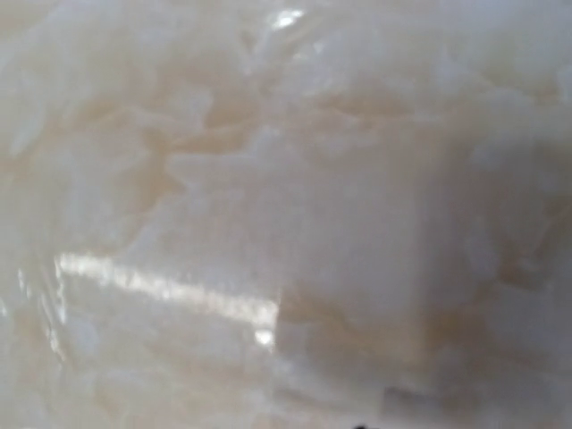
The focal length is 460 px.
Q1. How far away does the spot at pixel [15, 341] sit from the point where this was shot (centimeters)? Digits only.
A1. 14.3

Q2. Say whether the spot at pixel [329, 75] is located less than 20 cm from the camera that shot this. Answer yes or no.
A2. Yes

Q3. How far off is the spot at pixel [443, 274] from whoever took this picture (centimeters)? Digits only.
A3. 10.6

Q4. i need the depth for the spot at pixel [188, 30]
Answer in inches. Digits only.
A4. 4.3

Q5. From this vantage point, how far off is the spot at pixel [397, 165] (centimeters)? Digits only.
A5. 10.4

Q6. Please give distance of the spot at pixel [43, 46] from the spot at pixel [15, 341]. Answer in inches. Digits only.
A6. 3.9

